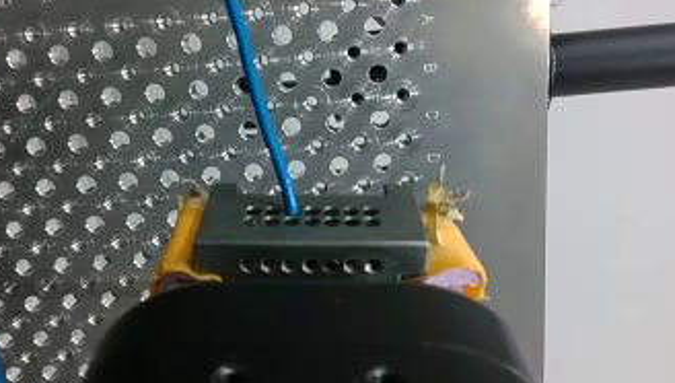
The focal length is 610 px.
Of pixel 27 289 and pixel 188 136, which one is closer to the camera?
pixel 188 136

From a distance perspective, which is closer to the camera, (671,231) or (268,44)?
(268,44)

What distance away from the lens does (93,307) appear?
1.013 feet

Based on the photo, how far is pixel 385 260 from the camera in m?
0.117

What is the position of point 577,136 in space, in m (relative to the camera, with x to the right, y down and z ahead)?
(0.118, -0.027, 0.311)

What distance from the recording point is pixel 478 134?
27.9 cm

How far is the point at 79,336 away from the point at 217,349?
0.274 metres

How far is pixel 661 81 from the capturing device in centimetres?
29.9

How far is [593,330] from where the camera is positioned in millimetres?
327

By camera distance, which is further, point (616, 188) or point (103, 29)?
point (616, 188)

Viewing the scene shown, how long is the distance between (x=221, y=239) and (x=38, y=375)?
0.858 ft

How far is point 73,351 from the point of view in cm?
31.6

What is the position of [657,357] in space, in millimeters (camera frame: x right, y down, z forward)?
(166, 86, 330)

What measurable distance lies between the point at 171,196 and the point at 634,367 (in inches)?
10.00

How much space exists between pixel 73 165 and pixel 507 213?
205 mm

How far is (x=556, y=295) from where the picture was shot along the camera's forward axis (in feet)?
1.068

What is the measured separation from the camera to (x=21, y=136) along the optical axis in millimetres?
283

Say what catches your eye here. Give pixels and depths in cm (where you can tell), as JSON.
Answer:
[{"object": "perforated table", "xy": [29, 136], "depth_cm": 28.3}, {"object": "dark connector", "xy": [307, 225], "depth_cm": 12.0}, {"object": "blue cable", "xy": [250, 75]}]
